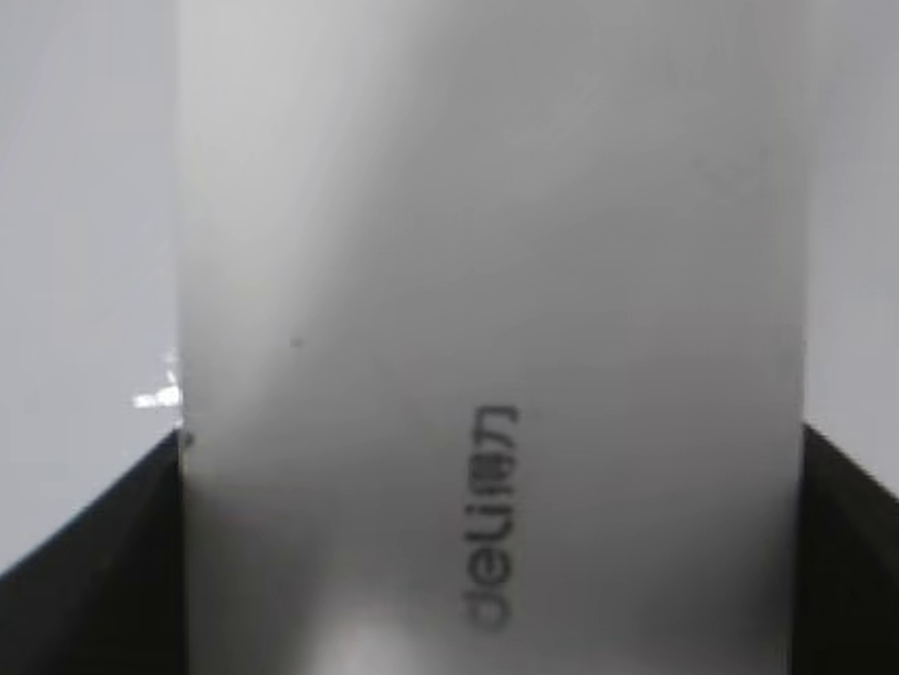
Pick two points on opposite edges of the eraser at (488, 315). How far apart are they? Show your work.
Physical span ≈ 6.0 cm
Endpoints: (181, 315), (803, 315)
Apparent span = 803 − 181 = 622 px
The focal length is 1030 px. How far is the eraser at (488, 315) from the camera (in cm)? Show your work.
Depth = focal length × physical span ÷ apparent span = 1030 × 6.0 ÷ 622 = 9.9 cm
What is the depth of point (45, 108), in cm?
26.9
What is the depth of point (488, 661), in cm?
10.1
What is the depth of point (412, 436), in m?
0.099
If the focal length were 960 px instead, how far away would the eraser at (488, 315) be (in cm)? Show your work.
Depth = focal length × physical span ÷ apparent span = 960 × 6.0 ÷ 622 = 9.3 cm
